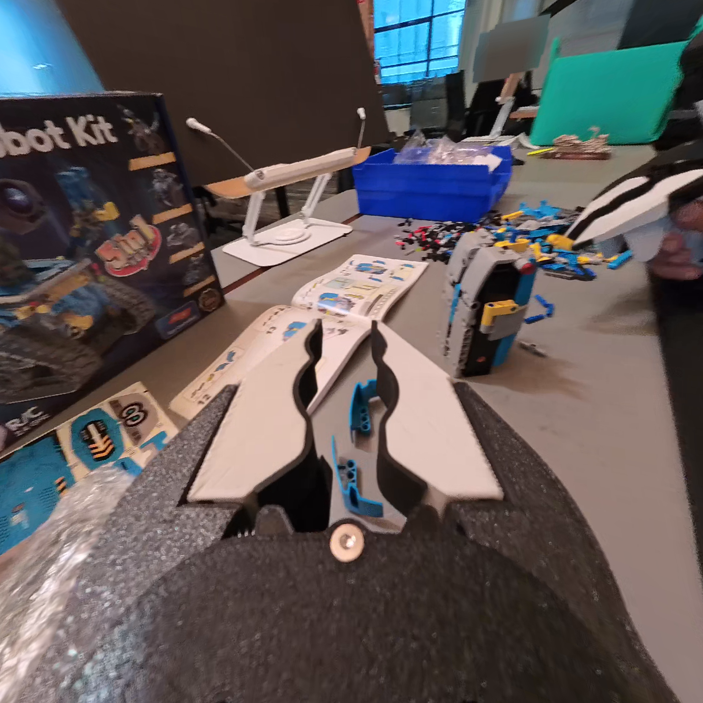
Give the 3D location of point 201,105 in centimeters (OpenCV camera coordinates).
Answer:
(-18.5, -30.4, 36.4)

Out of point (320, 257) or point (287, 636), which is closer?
point (287, 636)

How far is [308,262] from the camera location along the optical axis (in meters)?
0.502

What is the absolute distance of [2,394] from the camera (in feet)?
0.781

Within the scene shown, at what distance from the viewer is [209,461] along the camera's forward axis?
69mm

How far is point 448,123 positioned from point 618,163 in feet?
9.590

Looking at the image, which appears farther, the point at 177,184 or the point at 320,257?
the point at 320,257

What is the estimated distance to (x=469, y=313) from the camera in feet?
0.750

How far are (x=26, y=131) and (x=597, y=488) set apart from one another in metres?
0.455

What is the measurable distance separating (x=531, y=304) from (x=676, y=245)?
0.125 meters

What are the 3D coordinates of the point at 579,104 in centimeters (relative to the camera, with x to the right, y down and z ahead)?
(83.7, -90.5, 108.1)

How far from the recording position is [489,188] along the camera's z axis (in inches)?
20.40

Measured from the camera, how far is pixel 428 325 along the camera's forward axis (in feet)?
1.113

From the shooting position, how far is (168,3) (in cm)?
33.5

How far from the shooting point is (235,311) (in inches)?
15.63

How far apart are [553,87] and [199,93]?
1374 mm

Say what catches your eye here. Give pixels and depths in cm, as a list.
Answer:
- grey table (551, 437): 22.1 cm
- sticker sheet (95, 437): 25.4 cm
- kit box (95, 228): 25.6 cm
- white stand (289, 235): 58.1 cm
- blue bin (430, 186): 56.8 cm

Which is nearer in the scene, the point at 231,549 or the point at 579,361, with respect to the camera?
the point at 231,549
